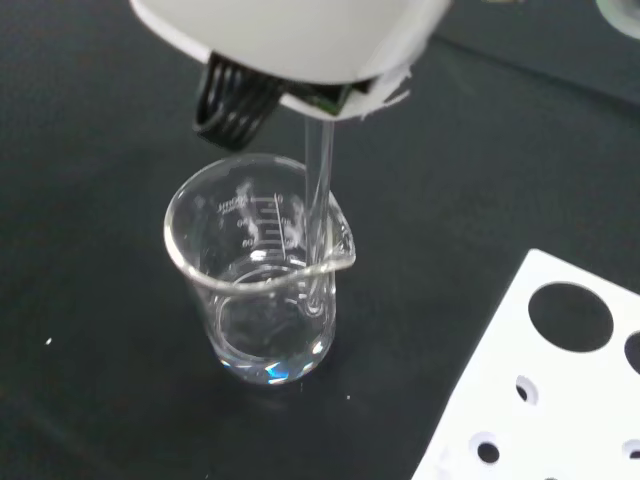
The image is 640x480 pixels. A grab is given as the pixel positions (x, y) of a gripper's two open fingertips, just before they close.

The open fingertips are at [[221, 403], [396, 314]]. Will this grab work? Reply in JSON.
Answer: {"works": false, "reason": "slips"}

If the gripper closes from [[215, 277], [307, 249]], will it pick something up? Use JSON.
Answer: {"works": false, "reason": "too_narrow"}

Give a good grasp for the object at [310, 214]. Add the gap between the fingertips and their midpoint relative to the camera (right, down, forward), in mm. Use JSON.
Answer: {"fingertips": [[156, 278], [365, 237]], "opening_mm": 90, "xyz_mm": [-25, 7, 261]}

